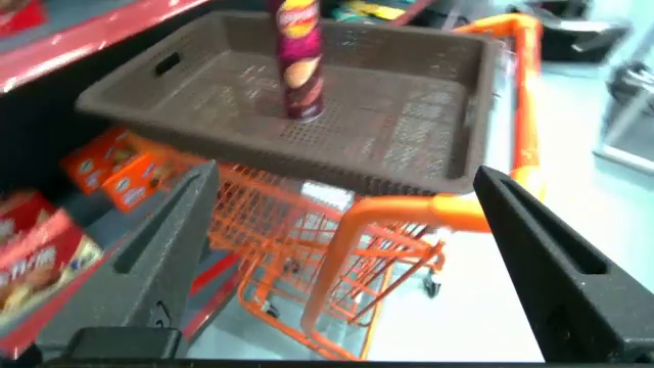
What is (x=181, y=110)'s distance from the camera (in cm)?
53.9

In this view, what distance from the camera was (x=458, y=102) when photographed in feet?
1.65

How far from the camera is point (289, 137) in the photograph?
481 mm

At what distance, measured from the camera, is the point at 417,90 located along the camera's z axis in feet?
1.75

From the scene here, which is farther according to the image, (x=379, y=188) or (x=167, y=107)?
(x=167, y=107)

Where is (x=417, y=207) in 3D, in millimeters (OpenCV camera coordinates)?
(83, 22, 302)

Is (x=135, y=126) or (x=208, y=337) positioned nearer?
(x=135, y=126)

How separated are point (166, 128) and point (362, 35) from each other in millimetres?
349

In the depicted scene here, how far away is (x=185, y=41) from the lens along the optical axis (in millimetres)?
609

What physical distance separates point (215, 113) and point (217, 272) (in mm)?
676

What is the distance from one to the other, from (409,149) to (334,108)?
143mm

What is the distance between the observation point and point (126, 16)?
55.2cm

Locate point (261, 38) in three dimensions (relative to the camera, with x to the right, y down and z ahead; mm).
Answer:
(-123, -275, 634)

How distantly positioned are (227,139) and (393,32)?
334mm

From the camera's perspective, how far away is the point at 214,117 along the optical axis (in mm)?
524

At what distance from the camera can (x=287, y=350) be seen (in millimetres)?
990

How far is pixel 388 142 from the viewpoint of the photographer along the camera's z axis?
1.497ft

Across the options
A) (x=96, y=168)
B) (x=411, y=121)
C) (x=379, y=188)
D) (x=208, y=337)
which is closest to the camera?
(x=379, y=188)

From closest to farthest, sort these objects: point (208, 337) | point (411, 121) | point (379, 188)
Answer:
point (379, 188) → point (411, 121) → point (208, 337)

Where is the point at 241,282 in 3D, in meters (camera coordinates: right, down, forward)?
(-0.270, 0.321, 1.073)

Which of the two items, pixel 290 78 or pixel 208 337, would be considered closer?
pixel 290 78

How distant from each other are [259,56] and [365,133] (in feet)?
1.00

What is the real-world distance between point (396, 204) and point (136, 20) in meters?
0.54
